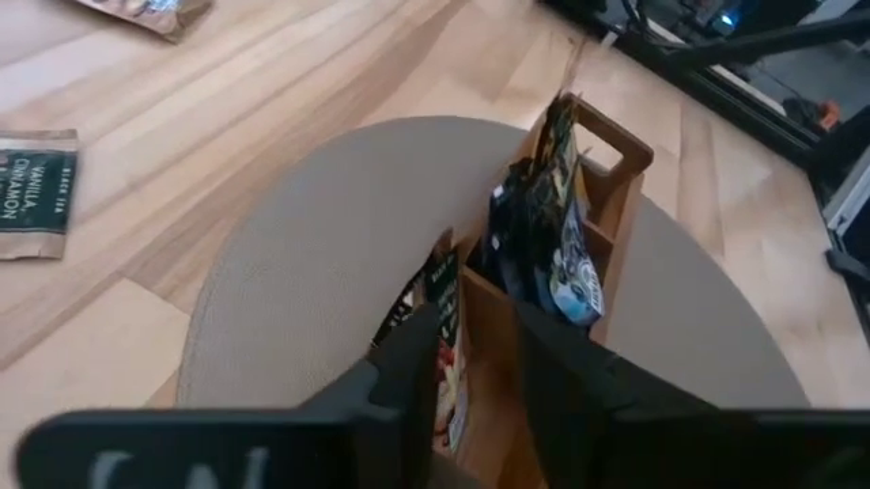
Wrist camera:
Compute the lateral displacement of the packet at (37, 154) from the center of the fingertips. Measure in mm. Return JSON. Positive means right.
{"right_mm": -184}
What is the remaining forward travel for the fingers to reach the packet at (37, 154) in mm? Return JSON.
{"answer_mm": 94}
